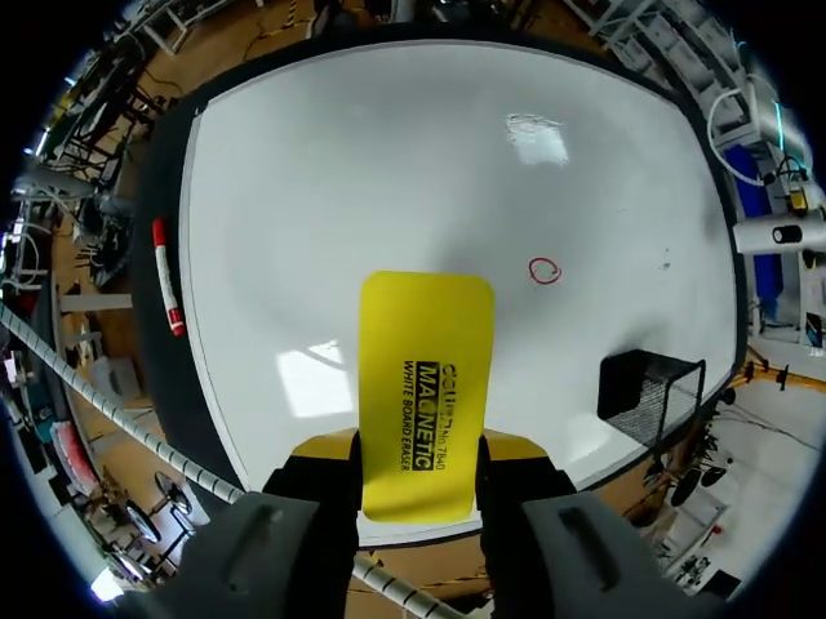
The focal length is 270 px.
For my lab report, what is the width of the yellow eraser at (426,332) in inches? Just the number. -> 1.8
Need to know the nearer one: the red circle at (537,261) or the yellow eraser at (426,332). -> yellow eraser
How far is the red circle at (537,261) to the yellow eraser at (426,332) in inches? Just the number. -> 6.9
